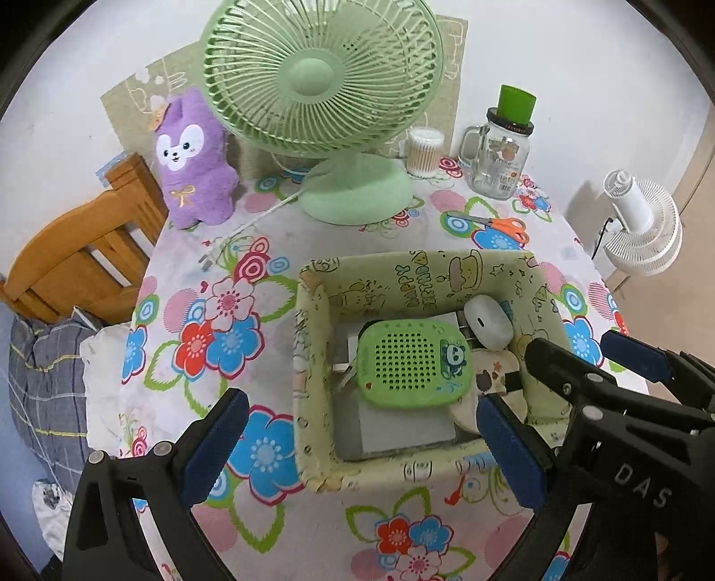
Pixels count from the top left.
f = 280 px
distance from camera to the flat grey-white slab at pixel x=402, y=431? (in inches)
7.6 in

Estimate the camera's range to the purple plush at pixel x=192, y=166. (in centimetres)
29.3 cm

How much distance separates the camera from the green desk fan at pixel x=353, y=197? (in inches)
14.1 in

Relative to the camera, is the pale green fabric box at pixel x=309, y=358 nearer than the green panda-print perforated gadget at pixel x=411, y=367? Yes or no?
yes

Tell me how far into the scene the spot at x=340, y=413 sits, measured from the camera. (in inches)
8.3 in

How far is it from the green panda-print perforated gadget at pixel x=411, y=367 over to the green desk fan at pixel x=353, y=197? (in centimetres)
25.8 cm

